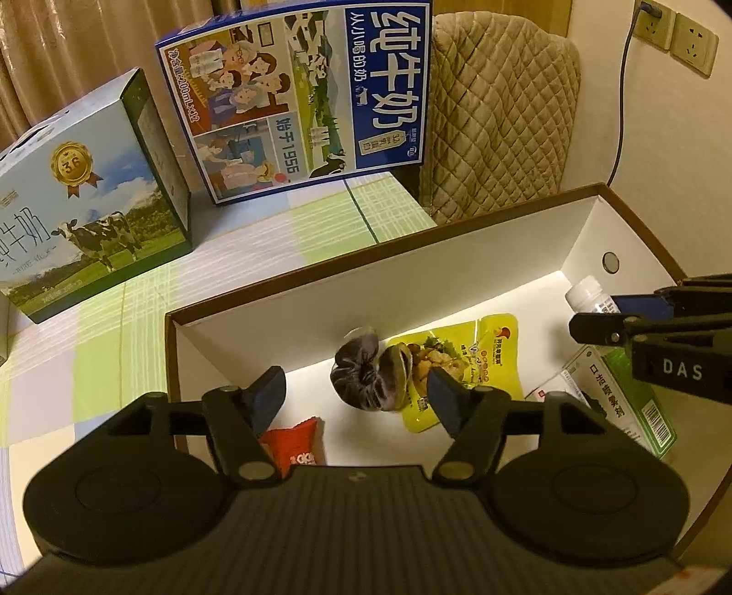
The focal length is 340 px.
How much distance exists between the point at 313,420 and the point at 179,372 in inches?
4.34

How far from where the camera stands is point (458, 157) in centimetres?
47.9

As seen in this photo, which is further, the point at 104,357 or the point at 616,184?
the point at 616,184

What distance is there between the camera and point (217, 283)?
33.4 centimetres

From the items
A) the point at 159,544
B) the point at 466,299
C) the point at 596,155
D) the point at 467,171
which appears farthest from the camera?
the point at 596,155

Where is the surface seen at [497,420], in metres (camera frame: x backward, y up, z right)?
(-0.079, -0.034, 0.036)

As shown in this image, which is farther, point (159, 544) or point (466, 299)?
point (466, 299)

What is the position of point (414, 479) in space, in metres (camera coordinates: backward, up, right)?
(-0.058, -0.036, 0.011)

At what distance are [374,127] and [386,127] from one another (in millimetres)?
15

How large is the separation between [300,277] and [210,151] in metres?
0.248

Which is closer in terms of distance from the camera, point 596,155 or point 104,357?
point 104,357

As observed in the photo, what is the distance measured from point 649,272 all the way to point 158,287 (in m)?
0.478

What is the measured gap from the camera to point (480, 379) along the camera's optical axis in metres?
0.247

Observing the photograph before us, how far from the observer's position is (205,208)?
407mm

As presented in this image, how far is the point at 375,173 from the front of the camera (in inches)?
16.58

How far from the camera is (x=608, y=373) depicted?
0.197m

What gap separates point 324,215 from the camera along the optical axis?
1.254 feet

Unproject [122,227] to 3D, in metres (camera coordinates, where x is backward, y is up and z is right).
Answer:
(-0.291, 0.066, -0.246)

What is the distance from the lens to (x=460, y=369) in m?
0.249

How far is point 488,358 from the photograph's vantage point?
0.256m

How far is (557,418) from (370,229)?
0.310m

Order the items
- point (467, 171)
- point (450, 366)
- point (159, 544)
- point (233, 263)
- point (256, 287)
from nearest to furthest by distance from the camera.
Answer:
point (159, 544) < point (256, 287) < point (450, 366) < point (233, 263) < point (467, 171)

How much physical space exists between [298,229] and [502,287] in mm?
222
